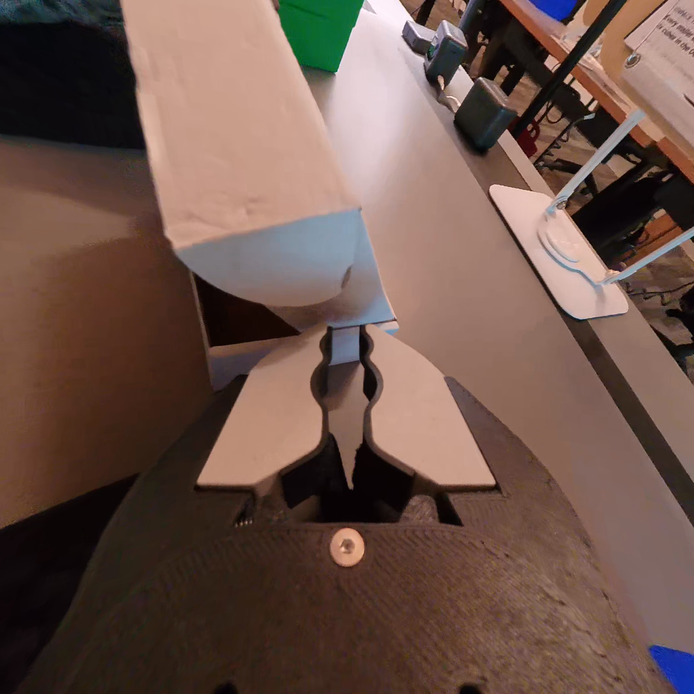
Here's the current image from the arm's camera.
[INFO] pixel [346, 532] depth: 5.2cm
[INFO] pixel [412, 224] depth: 31.9cm
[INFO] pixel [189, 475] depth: 6.5cm
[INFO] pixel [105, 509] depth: 12.2cm
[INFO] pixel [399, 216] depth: 31.6cm
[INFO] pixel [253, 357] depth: 14.4cm
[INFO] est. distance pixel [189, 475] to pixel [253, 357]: 8.3cm
